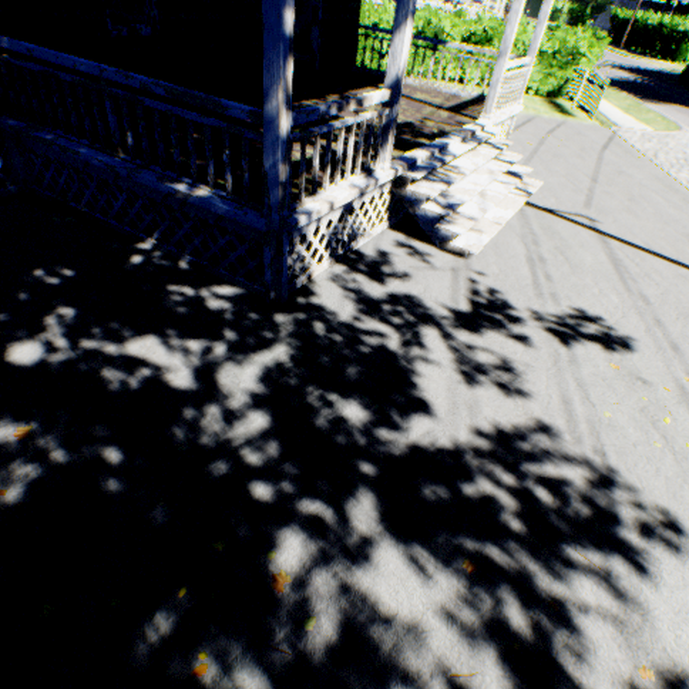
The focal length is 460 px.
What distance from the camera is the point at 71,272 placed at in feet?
19.1

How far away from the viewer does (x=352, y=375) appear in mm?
4872

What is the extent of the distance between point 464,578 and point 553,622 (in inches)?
25.2

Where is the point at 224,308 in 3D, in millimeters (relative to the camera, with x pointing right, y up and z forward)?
(-1461, 428, 5590)

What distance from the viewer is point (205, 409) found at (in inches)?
168

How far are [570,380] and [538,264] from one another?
116 inches

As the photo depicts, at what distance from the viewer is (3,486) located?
11.2 feet

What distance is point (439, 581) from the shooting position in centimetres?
317

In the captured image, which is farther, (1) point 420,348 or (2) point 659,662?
(1) point 420,348

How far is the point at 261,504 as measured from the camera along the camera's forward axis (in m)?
3.52

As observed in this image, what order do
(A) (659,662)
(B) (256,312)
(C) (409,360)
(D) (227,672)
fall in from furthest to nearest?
(B) (256,312)
(C) (409,360)
(A) (659,662)
(D) (227,672)

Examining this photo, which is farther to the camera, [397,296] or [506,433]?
[397,296]

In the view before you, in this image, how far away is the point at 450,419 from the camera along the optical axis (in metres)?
4.50

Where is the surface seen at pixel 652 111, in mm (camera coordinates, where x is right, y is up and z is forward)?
(13132, 9841, 20292)

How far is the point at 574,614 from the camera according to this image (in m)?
3.09

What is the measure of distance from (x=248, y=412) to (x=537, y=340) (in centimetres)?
373

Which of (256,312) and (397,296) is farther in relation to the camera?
(397,296)

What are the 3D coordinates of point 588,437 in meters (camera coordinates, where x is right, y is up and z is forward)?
(2.45, -0.94, 4.51)

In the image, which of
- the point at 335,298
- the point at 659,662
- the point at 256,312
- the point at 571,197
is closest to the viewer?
the point at 659,662

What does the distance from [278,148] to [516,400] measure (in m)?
3.54

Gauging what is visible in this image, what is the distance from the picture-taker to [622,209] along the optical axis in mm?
10125

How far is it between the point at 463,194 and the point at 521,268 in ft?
5.50

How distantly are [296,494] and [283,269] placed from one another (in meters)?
2.87
